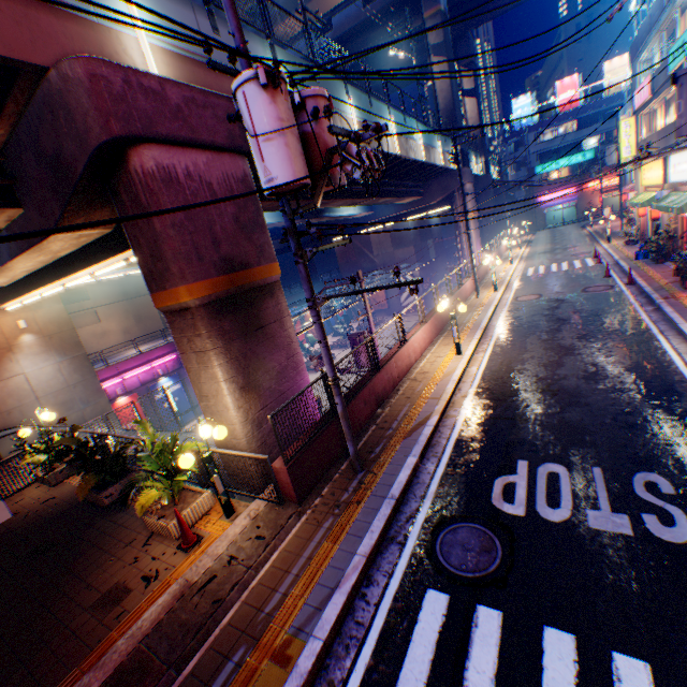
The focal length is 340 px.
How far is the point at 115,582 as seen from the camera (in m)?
6.48

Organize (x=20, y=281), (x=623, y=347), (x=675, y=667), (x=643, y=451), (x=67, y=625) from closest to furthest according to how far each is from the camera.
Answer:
(x=675, y=667) → (x=67, y=625) → (x=643, y=451) → (x=623, y=347) → (x=20, y=281)

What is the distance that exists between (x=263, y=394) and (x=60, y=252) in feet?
25.5

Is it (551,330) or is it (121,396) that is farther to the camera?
(121,396)

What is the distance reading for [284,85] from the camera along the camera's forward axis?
525 cm

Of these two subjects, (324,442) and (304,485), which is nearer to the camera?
(304,485)

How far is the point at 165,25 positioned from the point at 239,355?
800 cm

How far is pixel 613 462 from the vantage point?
22.1 ft

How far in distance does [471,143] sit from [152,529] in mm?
45296

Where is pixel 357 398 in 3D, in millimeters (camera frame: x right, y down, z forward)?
(412, 1573, 9773)

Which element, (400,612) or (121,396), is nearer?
(400,612)

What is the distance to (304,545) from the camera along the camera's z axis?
253 inches

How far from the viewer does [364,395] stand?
10102mm

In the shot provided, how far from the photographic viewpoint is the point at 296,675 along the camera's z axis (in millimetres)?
4434

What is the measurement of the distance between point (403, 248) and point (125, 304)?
125 feet

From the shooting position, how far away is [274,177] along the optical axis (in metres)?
5.34

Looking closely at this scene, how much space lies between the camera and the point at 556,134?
52812mm

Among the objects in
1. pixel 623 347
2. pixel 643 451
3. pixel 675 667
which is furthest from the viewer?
pixel 623 347

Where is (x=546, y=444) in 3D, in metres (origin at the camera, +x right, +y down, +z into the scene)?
(4.55, 2.27, 7.68)

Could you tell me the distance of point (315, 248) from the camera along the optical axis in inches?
258

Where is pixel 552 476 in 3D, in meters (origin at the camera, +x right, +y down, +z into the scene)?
(4.13, 2.62, 6.79)

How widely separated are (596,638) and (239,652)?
4688 millimetres

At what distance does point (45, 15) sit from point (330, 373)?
329 inches
